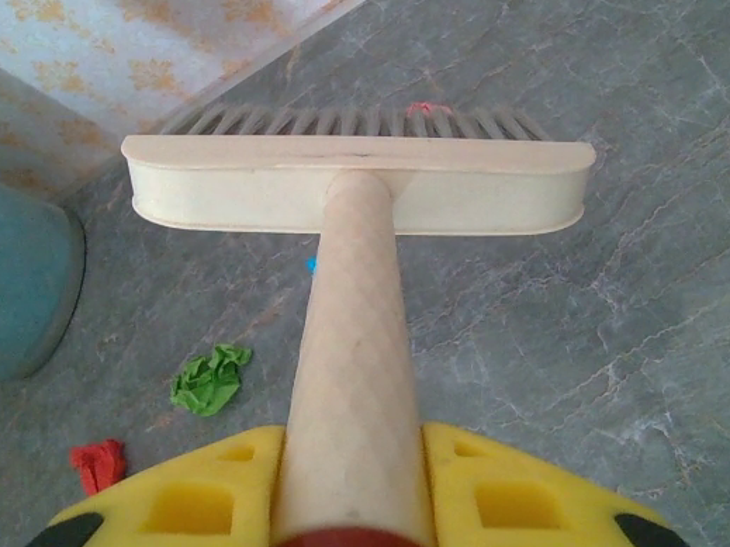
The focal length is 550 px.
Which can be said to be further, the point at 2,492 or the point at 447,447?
the point at 2,492

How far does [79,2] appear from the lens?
47.5cm

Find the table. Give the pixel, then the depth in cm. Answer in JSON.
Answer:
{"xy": [632, 193], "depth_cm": 29.5}

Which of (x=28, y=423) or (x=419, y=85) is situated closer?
(x=419, y=85)

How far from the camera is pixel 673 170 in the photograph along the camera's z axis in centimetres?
28.6

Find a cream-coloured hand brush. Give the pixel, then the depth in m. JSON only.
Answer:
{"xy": [357, 187], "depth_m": 0.155}

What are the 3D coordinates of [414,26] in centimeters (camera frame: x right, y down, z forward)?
(3.8, -19.3, 41.8)

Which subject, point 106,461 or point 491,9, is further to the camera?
point 106,461

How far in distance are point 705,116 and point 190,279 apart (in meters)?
0.407

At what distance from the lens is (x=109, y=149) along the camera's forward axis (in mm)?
661

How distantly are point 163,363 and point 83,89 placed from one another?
31.5cm

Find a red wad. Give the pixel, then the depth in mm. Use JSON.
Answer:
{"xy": [100, 463], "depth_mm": 467}

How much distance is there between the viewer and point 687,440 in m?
0.256

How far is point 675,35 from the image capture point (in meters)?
0.302

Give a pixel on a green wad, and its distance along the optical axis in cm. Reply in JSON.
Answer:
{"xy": [210, 380], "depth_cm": 42.2}

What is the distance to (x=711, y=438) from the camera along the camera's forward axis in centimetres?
25.1

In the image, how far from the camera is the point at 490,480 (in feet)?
0.247

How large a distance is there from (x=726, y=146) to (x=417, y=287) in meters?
0.185

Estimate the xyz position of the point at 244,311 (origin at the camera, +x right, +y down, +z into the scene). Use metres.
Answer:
(-0.098, 0.030, 0.446)

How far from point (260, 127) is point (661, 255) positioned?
0.211m

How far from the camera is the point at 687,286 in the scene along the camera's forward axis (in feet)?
0.886
